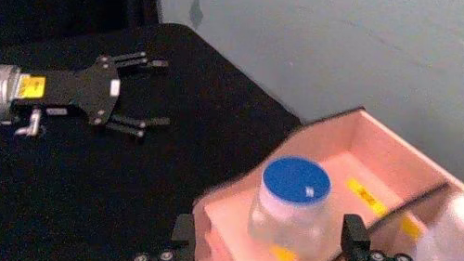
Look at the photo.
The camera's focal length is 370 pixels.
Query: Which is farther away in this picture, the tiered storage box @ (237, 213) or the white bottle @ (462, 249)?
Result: the tiered storage box
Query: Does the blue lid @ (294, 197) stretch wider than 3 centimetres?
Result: yes
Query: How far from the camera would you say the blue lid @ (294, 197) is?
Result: 25.0 centimetres
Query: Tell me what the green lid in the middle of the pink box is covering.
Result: The lid is blue, not green, and it covers a translucent whitish container.
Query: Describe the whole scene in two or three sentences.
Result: A pale pink box with compartments sits on a black surface, holding a translucent whitish container with a blue lid and, at the right edge, another whitish object only partly in view. A dark robotic gripper with open fingers reaches in from the left, and a plain grey wall or panel stands behind. The tips of the camera's own gripper show at the bottom.
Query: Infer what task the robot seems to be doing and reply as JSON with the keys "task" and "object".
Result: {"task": "picking up a container from the pink box or placing it there", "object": "translucent container with a blue lid"}
